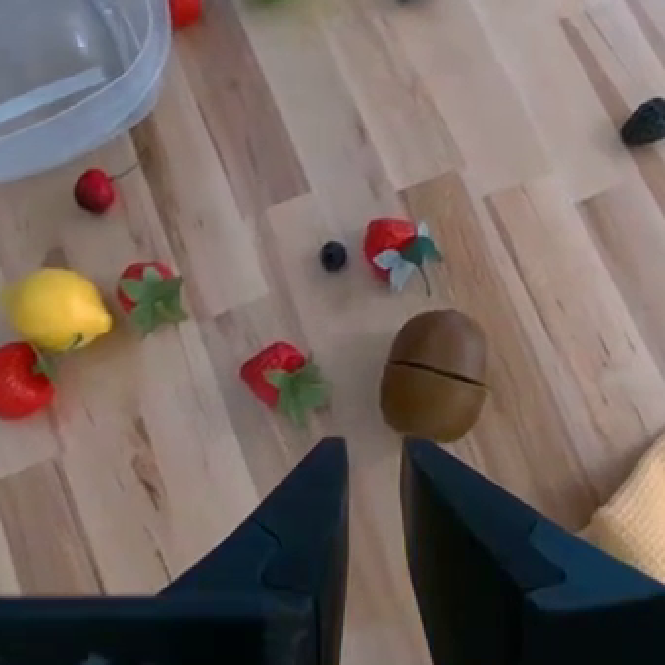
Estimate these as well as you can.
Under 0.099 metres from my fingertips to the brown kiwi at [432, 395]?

no

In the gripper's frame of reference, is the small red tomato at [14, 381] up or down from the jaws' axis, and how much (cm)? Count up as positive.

-7.0

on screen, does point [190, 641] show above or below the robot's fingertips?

below

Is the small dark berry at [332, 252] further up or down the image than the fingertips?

up

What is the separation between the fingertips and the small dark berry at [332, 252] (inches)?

9.9

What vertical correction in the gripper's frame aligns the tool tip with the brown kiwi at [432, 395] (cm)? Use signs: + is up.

-6.5

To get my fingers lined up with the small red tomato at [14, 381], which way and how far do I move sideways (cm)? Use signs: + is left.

16.5

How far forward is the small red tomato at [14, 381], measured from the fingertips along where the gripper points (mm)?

201

